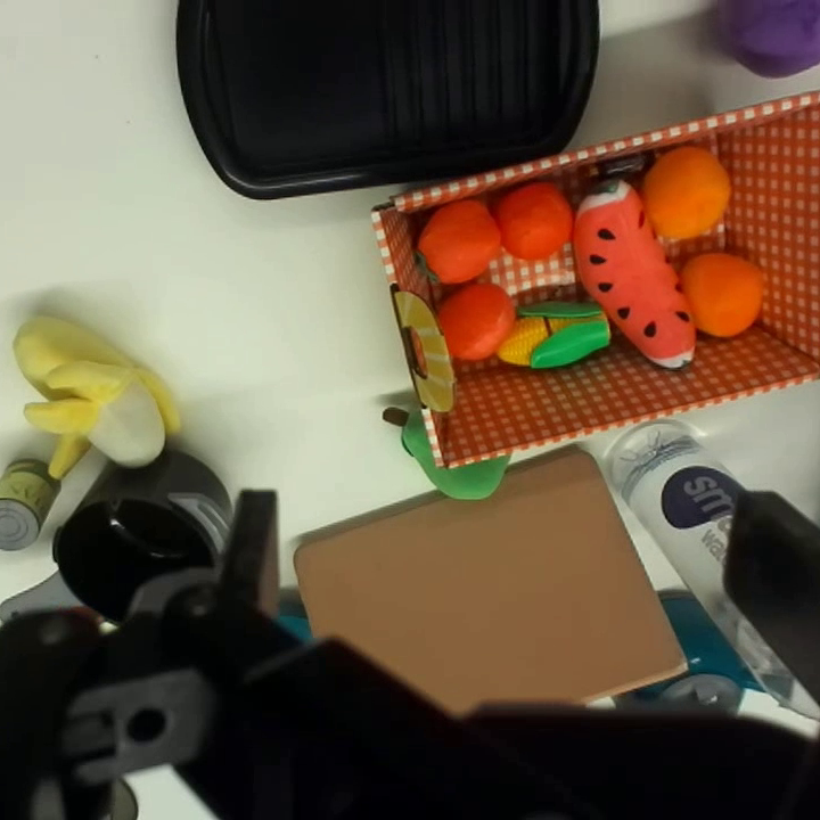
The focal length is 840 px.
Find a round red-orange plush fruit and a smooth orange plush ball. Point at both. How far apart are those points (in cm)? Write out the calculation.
Round red-orange plush fruit: pixel (478, 311), depth ≈ 56.3 cm
Smooth orange plush ball: pixel (686, 180), depth ≈ 53.3 cm
Gap in the image plane ≈ 15.0 cm
Depth gap = 56.3 − 53.3 = 3.0 cm
Straight-line distance = √(gap in the image plane² + depth gap²) = √(15.0² + 3.0²) = 15.3 cm
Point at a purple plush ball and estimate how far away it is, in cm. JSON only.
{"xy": [782, 43], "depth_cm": 48.5}
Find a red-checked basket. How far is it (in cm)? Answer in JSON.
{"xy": [519, 408], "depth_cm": 57.4}
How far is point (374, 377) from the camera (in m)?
0.630
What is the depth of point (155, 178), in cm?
55.8
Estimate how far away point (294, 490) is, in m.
0.666
